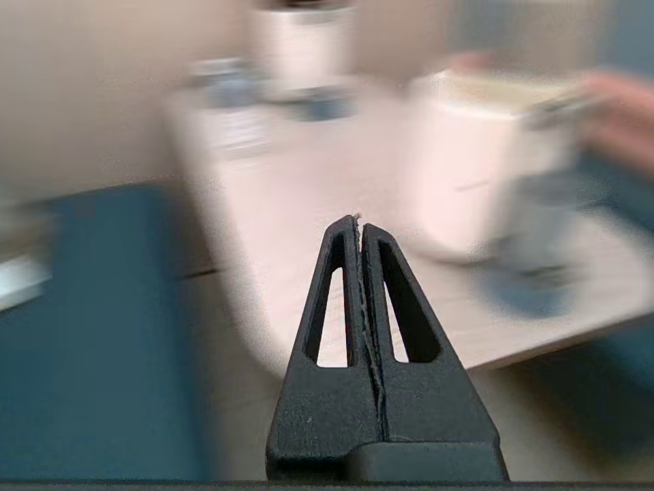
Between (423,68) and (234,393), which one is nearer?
(234,393)

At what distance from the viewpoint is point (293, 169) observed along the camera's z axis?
3.030 ft

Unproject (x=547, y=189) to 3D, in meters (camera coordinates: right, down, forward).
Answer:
(0.289, -0.073, 0.593)

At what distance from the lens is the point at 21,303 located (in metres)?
0.969

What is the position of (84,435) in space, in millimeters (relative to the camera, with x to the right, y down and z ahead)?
(-407, 318, 722)

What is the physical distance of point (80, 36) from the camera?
3.712 feet

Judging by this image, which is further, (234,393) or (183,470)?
(234,393)

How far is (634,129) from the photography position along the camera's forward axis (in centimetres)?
131.1

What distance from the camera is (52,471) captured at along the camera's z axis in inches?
26.47

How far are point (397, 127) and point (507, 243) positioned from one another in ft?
1.823

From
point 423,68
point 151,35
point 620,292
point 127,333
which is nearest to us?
point 620,292

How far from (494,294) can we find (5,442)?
80.8 cm

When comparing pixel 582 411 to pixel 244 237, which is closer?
pixel 244 237

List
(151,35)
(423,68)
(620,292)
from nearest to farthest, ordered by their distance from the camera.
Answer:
1. (620,292)
2. (151,35)
3. (423,68)

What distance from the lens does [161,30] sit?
1.198 m

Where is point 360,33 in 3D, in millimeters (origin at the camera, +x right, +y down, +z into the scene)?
(102, -677, 1428)

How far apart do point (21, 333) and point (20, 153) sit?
1.964 ft

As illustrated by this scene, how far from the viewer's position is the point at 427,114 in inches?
24.67

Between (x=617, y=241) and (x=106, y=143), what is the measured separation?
1.306 m

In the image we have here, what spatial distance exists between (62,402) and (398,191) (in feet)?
2.373

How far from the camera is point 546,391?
1.204 meters

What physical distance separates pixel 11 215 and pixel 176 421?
686mm

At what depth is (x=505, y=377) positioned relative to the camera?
134.6cm
